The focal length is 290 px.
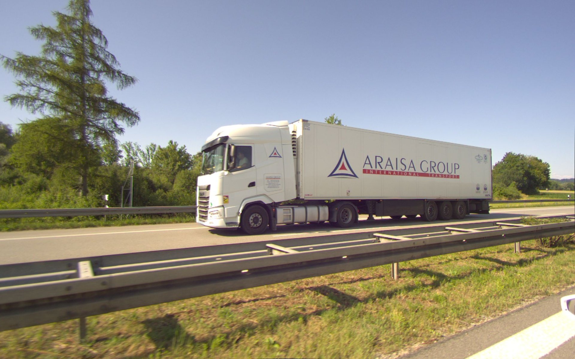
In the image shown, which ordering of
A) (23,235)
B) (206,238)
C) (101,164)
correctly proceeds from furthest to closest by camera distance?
(101,164)
(23,235)
(206,238)

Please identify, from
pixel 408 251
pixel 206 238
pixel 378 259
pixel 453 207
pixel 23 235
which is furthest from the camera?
pixel 453 207

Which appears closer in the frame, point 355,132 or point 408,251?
point 408,251

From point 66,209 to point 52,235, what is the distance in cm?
468

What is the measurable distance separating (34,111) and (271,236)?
12.5m

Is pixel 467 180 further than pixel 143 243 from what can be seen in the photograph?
Yes

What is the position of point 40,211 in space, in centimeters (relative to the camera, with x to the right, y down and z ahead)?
(-1181, 135, 1399)

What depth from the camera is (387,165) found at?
13.3 m

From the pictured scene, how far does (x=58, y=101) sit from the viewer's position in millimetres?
14803

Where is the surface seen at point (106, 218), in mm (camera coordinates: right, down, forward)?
(-9533, 1863, 15348)

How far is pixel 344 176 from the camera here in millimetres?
11927

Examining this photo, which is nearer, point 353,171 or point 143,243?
point 143,243

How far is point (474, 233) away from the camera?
5.36m

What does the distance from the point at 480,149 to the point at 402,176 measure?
705 centimetres

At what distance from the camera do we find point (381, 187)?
42.8 ft

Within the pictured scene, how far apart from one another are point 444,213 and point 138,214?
50.1 ft

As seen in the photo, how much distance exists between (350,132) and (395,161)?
2940 mm

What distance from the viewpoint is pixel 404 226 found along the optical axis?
12642 millimetres

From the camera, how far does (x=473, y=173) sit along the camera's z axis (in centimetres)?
1683

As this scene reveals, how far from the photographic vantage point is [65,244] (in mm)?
8970

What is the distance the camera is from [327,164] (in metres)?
11.6

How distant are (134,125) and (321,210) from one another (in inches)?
480

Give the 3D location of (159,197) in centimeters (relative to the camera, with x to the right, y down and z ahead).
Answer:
(-785, 95, 1782)
